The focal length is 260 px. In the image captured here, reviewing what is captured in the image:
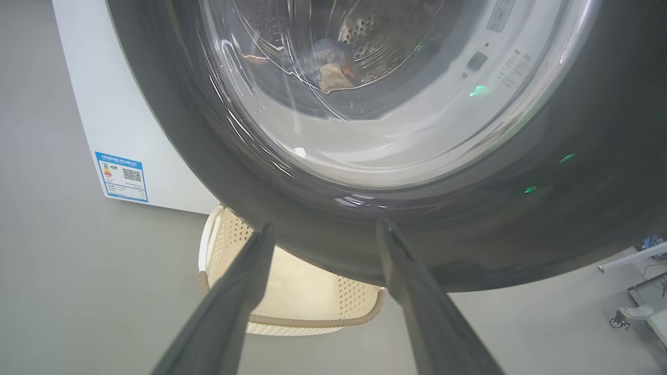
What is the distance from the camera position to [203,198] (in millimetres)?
497

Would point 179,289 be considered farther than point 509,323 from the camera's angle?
No

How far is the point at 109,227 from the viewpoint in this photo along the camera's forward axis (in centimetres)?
46.4

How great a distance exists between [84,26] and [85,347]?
42.5 centimetres

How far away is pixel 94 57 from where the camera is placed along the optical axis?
0.959ft

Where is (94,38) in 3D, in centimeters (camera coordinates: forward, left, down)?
(27.8, 28.4, -19.3)

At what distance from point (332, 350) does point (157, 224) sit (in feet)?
1.411

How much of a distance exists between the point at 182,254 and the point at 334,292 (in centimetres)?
31.8

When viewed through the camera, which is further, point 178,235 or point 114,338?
point 178,235

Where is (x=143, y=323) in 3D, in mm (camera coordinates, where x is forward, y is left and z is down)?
(394, 308, 195)

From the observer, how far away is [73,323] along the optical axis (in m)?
0.355

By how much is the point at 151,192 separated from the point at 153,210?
6.7cm

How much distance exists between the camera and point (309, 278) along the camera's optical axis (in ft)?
1.856

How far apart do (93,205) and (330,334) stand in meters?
0.529

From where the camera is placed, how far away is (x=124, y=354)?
358 millimetres

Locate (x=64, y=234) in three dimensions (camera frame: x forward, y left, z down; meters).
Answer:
(0.423, 0.480, 0.057)

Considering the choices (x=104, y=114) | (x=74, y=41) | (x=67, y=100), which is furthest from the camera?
(x=67, y=100)

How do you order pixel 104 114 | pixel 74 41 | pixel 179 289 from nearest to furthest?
pixel 74 41
pixel 104 114
pixel 179 289

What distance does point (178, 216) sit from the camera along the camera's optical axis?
1.754ft

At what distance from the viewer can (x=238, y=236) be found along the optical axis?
52.7 centimetres

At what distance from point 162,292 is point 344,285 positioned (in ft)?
1.117

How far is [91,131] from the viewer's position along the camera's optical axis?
365 millimetres

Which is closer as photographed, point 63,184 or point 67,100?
point 63,184
